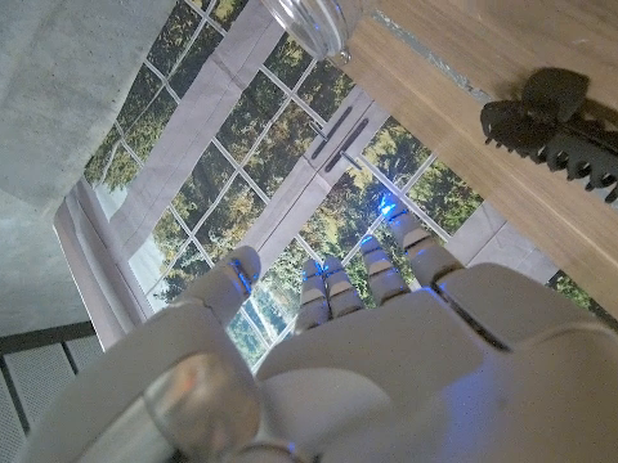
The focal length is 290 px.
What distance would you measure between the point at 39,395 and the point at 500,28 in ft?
5.63

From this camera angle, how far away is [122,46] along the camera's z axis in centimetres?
84.9

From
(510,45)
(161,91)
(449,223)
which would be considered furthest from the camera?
(161,91)

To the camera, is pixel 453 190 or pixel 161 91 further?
pixel 161 91

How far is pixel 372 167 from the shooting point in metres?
0.55

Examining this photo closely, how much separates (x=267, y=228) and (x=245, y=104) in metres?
0.28

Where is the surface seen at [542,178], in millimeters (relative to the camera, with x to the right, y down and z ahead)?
(227, -48, 255)

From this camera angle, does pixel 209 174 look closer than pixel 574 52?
No

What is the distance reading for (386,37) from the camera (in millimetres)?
314

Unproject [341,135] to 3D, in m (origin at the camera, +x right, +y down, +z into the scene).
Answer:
(0.070, -0.178, 0.584)

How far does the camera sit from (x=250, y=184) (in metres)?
0.68

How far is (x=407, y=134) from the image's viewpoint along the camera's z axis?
0.53 m

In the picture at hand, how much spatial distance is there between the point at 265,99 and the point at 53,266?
3.546ft

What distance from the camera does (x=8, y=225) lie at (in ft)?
3.29

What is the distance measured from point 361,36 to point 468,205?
296 millimetres

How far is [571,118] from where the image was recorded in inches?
6.02

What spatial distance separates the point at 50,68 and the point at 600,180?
1077 millimetres

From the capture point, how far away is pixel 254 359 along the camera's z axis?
0.61m

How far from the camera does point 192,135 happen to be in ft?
2.54

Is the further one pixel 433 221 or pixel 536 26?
pixel 433 221

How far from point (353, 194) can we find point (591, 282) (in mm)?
384

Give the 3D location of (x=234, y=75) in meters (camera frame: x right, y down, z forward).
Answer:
(-0.172, -0.346, 0.728)

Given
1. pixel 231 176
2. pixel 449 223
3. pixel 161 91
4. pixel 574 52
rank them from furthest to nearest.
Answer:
pixel 161 91, pixel 231 176, pixel 449 223, pixel 574 52
